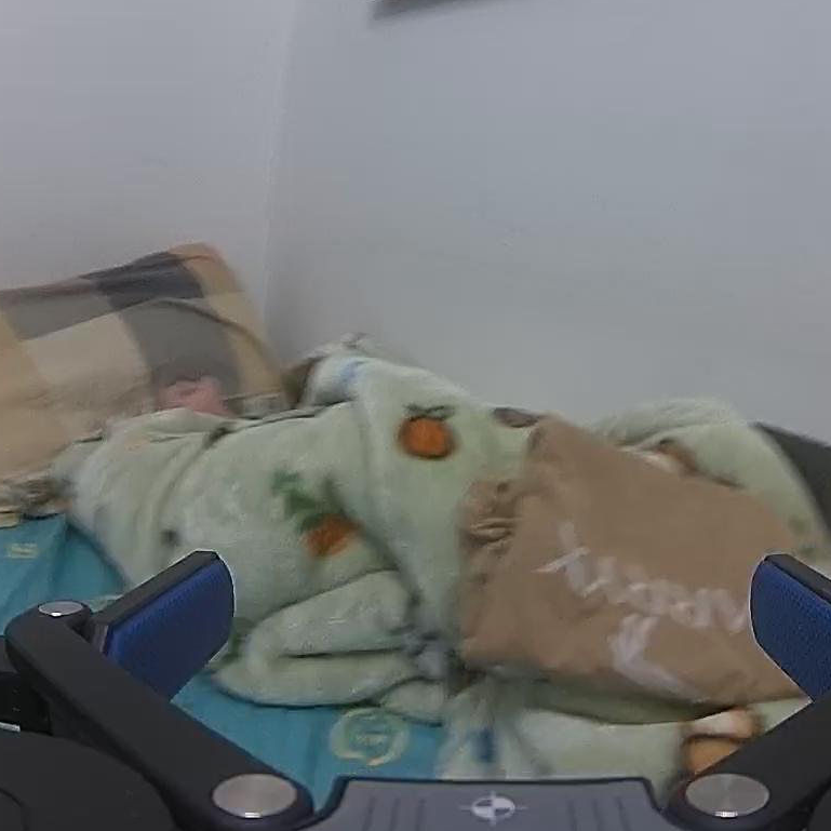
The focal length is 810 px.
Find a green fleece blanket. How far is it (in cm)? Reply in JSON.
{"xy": [327, 504], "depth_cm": 68.7}
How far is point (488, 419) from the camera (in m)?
0.764
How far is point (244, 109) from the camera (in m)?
1.441
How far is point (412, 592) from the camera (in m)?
0.661
